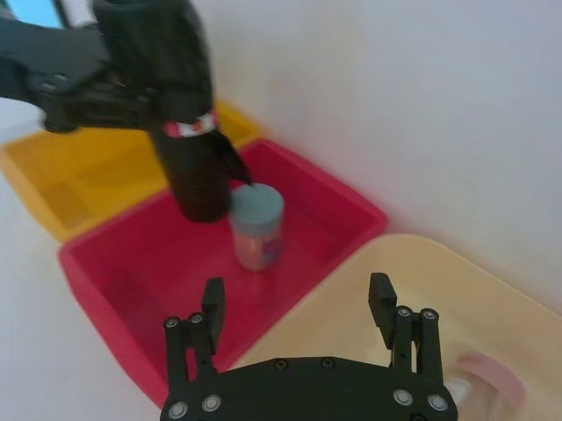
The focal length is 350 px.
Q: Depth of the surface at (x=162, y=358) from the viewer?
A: 0.292 m
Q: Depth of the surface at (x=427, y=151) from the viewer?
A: 0.288 m
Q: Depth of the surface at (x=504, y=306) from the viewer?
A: 0.273 m
